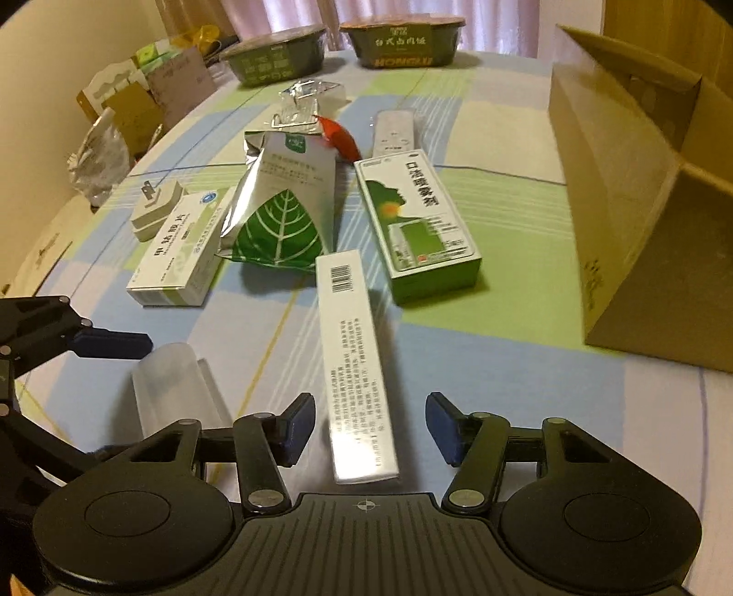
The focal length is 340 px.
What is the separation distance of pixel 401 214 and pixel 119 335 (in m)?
0.19

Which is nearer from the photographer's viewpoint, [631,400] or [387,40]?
[631,400]

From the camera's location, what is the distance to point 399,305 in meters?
0.21

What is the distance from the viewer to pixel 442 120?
0.34 meters

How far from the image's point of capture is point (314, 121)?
0.34 meters

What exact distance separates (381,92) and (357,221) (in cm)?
27.9

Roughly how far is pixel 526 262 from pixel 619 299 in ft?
0.28

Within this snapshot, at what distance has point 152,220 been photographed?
0.29m

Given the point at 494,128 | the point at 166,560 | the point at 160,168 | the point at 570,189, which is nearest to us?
the point at 166,560

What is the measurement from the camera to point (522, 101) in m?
0.36

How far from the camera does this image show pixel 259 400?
0.631ft

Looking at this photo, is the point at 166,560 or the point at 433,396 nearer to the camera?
the point at 166,560

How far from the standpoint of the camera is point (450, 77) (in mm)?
417

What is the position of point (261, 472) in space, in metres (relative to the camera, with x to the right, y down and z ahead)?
(-0.022, 0.033, 0.064)

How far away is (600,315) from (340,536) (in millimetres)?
175

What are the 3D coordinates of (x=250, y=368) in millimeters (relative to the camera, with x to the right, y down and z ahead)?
(-72, 32, 205)

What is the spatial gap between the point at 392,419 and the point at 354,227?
15.2 centimetres

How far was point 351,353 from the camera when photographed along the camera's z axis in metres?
0.15

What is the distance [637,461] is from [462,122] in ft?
1.20

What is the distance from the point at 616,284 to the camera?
136 mm

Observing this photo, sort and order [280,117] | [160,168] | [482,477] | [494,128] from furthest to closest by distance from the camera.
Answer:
[160,168] → [280,117] → [494,128] → [482,477]

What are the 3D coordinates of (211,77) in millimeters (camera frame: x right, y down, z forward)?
(-667, -1035, 1101)

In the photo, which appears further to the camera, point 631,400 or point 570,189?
point 570,189
